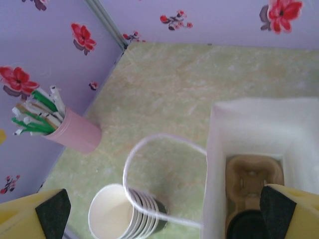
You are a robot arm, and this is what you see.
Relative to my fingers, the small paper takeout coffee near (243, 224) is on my right.
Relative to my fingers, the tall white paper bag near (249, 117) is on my right.
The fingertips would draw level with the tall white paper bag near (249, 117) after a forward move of 16.9 cm.
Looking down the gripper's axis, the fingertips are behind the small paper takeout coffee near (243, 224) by 12.8 cm.
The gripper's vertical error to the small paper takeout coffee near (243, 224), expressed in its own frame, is 19.4 cm down.
